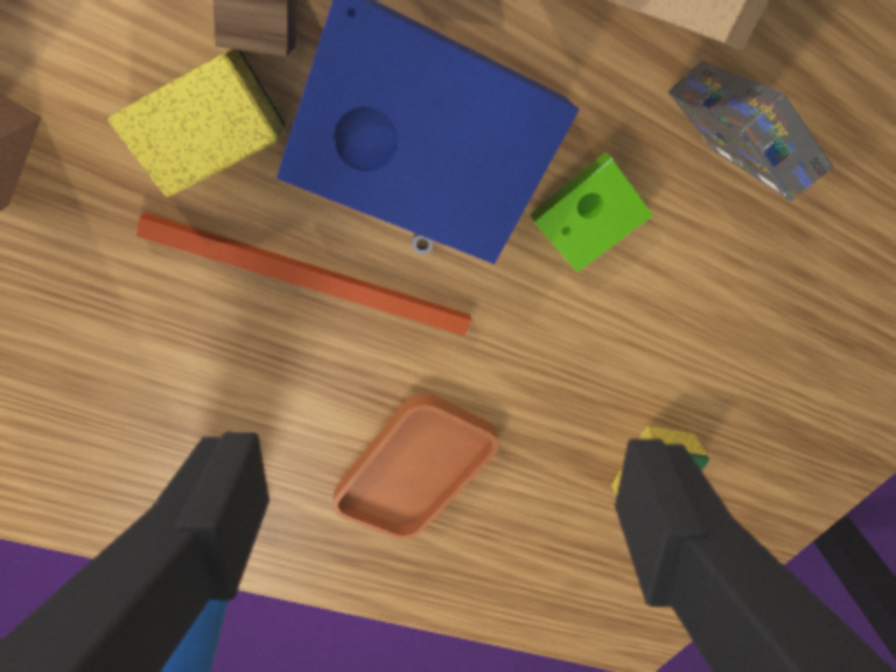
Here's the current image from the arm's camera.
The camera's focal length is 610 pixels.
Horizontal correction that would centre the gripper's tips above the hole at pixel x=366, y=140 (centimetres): 4.0 cm
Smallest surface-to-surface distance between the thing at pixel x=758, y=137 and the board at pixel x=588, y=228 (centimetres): 5.8 cm
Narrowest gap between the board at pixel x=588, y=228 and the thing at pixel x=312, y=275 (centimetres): 9.5 cm
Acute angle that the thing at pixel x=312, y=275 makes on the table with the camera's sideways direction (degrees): 22°
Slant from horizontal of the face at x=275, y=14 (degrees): 0°
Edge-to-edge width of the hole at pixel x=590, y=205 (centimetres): 2.1 cm
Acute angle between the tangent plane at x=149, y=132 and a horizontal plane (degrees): 0°
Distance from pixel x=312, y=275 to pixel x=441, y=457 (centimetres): 24.1 cm
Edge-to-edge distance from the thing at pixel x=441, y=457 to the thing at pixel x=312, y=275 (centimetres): 7.8 cm
